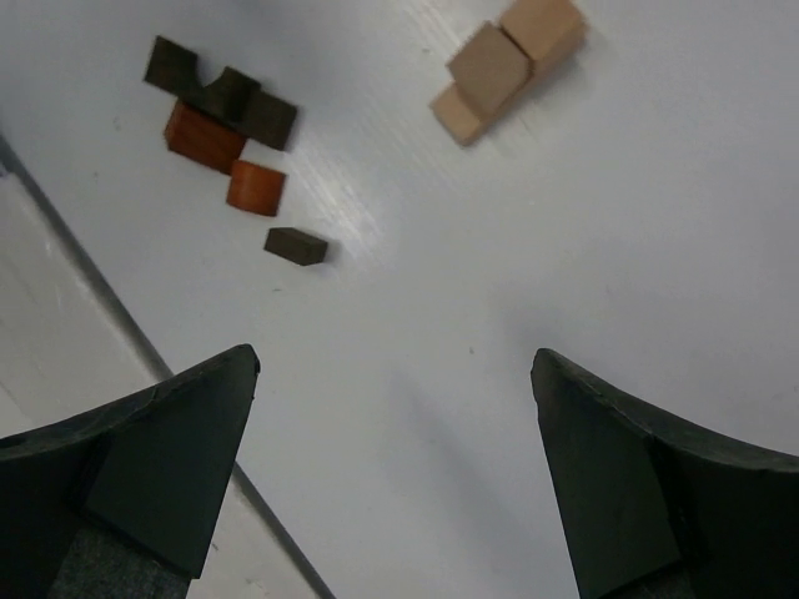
the dark cube long side	4 cm
the dark cube aperture needed	2 cm
estimated depth of the dark cube	30 cm
